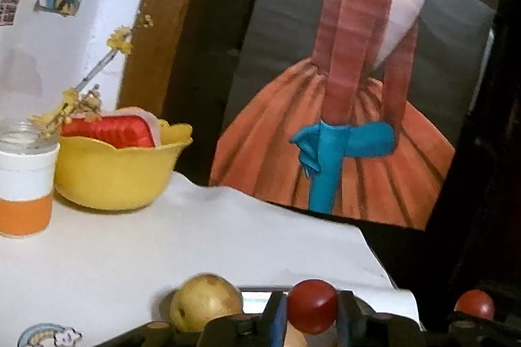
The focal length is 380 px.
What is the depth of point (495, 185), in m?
0.961
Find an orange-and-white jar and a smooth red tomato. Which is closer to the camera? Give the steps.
Orange-and-white jar: at (20, 159), depth ≈ 27.8 cm
Smooth red tomato: at (311, 300), depth ≈ 15.8 cm
Depths: 15.8 < 27.8
Closer: smooth red tomato
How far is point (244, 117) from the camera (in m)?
0.808
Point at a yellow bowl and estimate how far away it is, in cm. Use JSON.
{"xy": [97, 175], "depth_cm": 37.4}
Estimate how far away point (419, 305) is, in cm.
112.4
